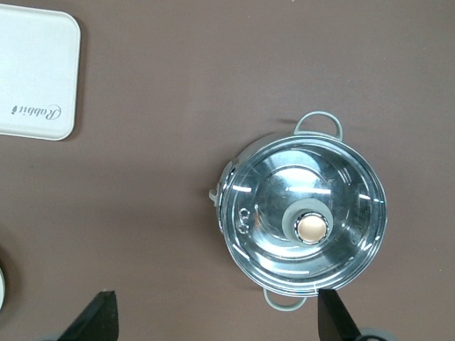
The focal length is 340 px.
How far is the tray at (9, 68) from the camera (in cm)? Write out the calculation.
Actual size ≈ 22.6 cm
Edges: (10, 135), (20, 6)
Size in pixels = √((20 − 10)² + (135 − 6)²) = 129 px
Distance = focal length × actual size / size in pixels = 340 × 22.6 / 129 = 59.6 cm
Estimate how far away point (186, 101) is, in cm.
61.1
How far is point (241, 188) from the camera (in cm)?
51.5
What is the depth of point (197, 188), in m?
0.629
